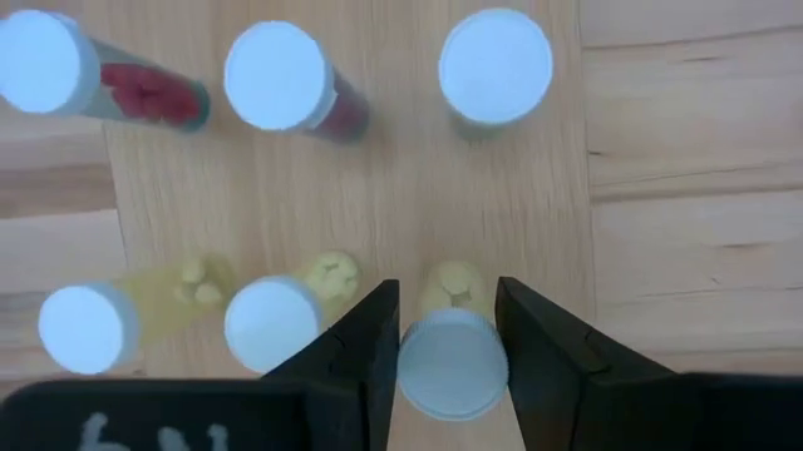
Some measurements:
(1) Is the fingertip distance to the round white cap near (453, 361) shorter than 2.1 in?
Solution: Yes.
